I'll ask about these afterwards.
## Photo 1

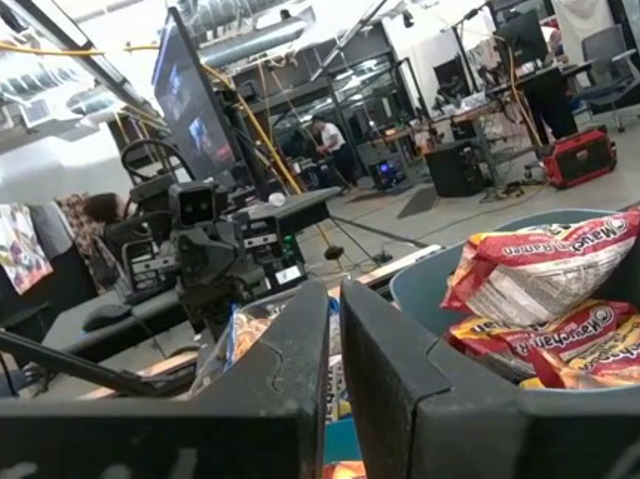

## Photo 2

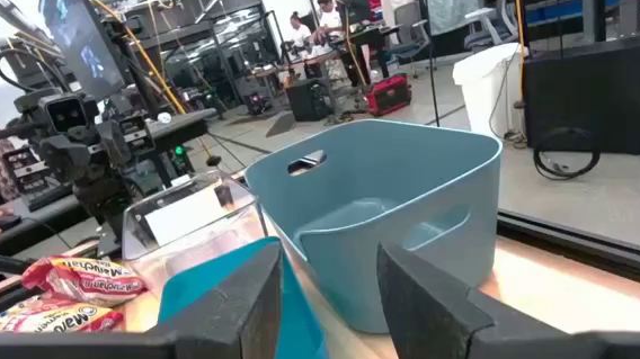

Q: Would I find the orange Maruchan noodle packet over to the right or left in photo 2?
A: left
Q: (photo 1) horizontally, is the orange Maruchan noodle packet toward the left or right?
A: right
